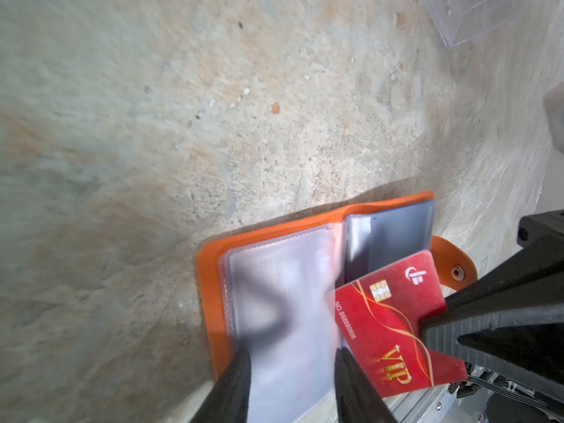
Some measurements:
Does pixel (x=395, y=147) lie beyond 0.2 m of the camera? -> No
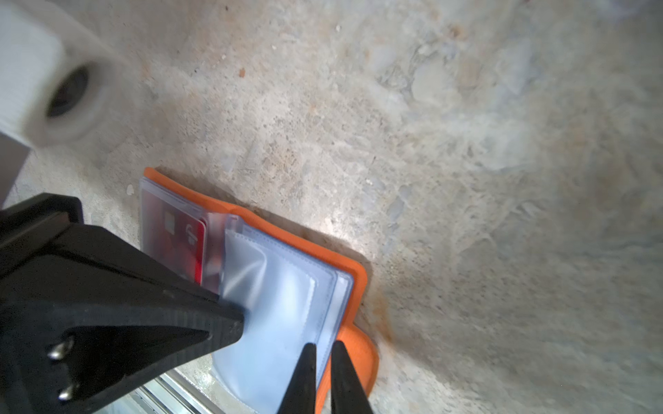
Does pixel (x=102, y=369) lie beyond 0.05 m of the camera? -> Yes
